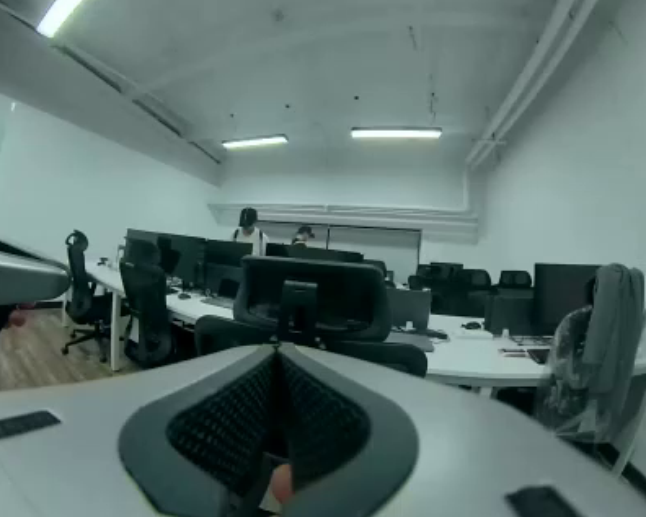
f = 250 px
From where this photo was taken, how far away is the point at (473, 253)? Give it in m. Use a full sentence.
The camera is separated from the point at (473, 253) by 4.29 metres.
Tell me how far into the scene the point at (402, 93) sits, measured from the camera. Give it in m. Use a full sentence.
The point at (402, 93) appears at a camera distance of 3.02 metres.
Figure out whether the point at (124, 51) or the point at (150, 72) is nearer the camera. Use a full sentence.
Of the point at (150, 72) and the point at (124, 51), the shallower in depth is the point at (124, 51).
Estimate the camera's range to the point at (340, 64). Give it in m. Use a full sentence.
The depth of the point at (340, 64) is 2.57 metres.
